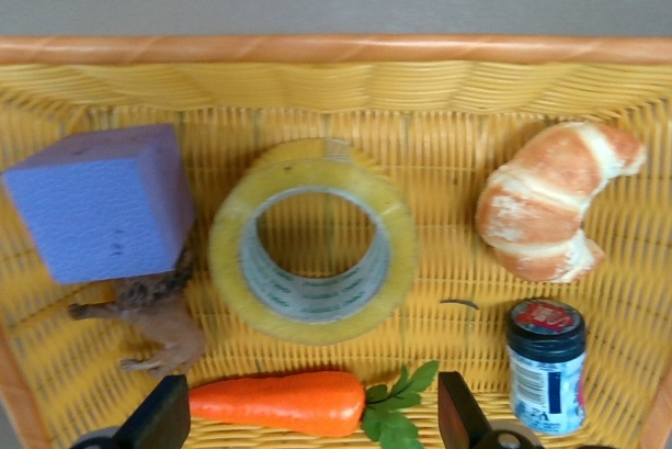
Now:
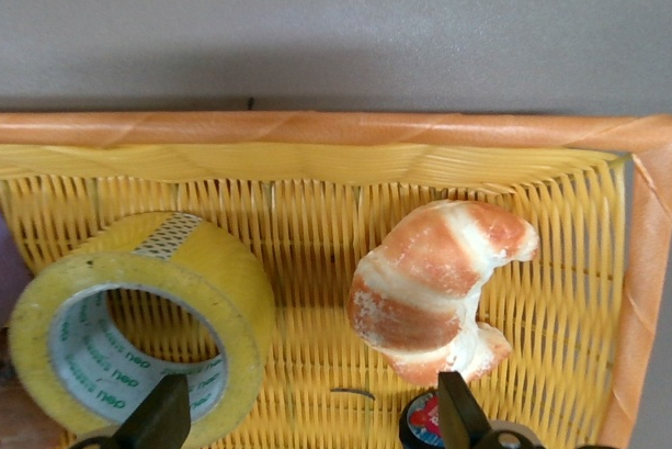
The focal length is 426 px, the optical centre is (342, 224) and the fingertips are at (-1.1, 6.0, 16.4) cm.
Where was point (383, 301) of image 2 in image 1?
[524, 201]
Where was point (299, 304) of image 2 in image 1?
[423, 222]
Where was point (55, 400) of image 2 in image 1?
[239, 296]
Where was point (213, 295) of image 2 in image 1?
[386, 195]
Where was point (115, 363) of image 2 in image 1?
[270, 274]
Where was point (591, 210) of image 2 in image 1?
out of view
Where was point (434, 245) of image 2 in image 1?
[571, 153]
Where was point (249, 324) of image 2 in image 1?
[412, 222]
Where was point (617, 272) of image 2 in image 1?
out of view
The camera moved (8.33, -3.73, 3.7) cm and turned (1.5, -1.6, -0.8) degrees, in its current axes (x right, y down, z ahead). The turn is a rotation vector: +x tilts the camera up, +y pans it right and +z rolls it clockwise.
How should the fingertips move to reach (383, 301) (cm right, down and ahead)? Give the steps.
In image 1: (524, 201)
Lens distortion: small
Without the rotation = (524, 201) rotated by (-1.5, 1.6, 0.8) degrees = (538, 215)
Shift in x = 538 − 383 = 155 px
Pixels from centre = 538 − 342 = 196 px
Depth = (focal length × move right − pixels from centre × move ahead) / shift = (426 × 8.33 − 196 × 3.7) / 155 = (3548.58 − 725.2) / 155 = 2823.38 / 155 = 18.2 cm
Right of the camera = (x − centre x) × depth / focal length = (383 − 342) × 18.2 / 426 = 1.8 cm
Down from the camera = (y − centre y) × depth / focal length = (301 − 224) × 18.2 / 426 = 3.3 cm
Offset = (right, down, depth) − fingertips = (1.8, 3.3, 18.2) − (-1.1, 6.0, 16.4) = (2.9, -2.7, 1.8) cm
Between the fingers? no
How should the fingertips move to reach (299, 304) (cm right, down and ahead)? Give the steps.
In image 1: (423, 222)
Lens distortion: small
Without the rotation = (423, 222) rotated by (-1.5, 1.6, 0.8) degrees = (435, 234)
Shift in x = 435 − 299 = 136 px
Pixels from centre = 435 − 342 = 93 px
Depth = (focal length × move right − pixels from centre × move ahead) / shift = (426 × 8.33 − 93 × 3.7) / 136 = (3548.58 − 344.1) / 136 = 3204.48 / 136 = 23.6 cm
Right of the camera = (x − centre x) × depth / focal length = (299 − 342) × 23.6 / 426 = -2.4 cm
Down from the camera = (y − centre y) × depth / focal length = (304 − 224) × 23.6 / 426 = 4.4 cm
Offset = (right, down, depth) − fingertips = (-2.4, 4.4, 23.6) − (-1.1, 6.0, 16.4) = (-1.3, -1.6, 7.2) cm
Between the fingers? no
